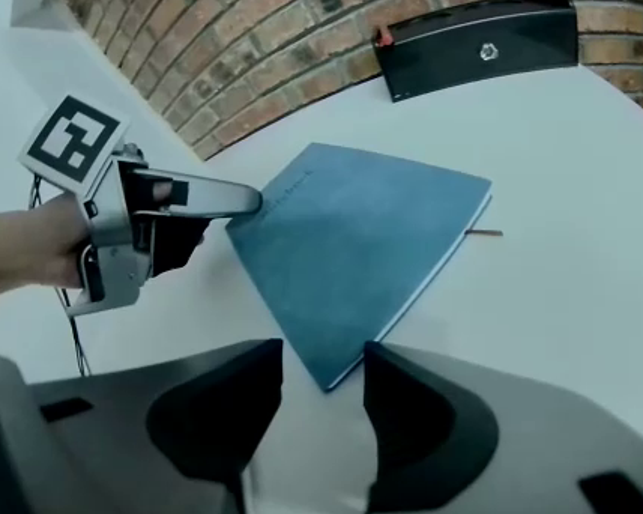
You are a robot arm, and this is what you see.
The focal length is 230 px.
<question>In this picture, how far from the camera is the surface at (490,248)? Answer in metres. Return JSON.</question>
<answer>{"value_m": 0.107}</answer>
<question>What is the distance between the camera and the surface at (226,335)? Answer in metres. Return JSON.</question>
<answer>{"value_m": 0.173}</answer>
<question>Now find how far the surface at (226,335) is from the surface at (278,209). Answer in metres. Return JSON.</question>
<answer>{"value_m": 0.122}</answer>
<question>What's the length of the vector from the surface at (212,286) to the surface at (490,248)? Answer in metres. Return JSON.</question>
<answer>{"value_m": 0.232}</answer>
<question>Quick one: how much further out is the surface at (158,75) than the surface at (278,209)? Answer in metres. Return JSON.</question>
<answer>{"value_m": 0.151}</answer>
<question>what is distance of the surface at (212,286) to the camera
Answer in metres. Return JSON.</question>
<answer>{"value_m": 0.217}</answer>
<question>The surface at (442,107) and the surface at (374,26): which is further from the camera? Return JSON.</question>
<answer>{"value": "surface at (374,26)"}</answer>
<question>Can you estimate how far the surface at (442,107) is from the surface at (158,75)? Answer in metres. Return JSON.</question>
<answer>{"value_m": 0.599}</answer>
